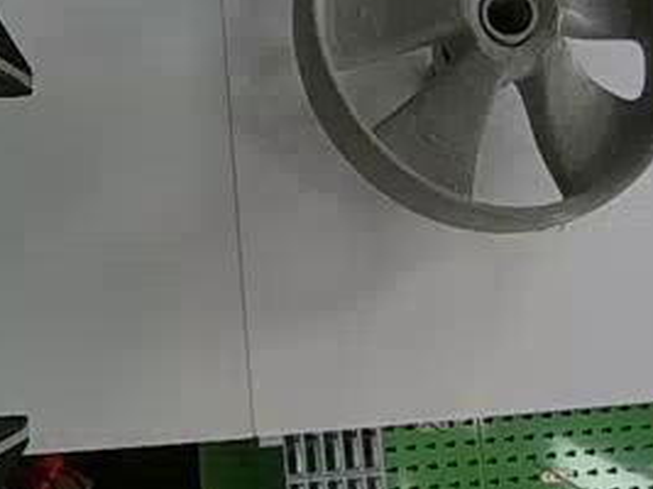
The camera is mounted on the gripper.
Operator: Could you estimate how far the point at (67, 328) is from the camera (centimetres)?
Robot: It's 42.1 centimetres away.
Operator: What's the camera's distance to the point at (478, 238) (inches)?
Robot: Somewhere near 18.4 inches.
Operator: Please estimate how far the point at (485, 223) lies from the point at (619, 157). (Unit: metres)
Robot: 0.120 metres or so.
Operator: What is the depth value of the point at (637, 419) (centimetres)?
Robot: The depth is 137.9 centimetres.
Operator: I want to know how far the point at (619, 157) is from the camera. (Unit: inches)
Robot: Somewhere near 15.8 inches.
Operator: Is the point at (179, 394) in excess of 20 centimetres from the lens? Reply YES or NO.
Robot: YES
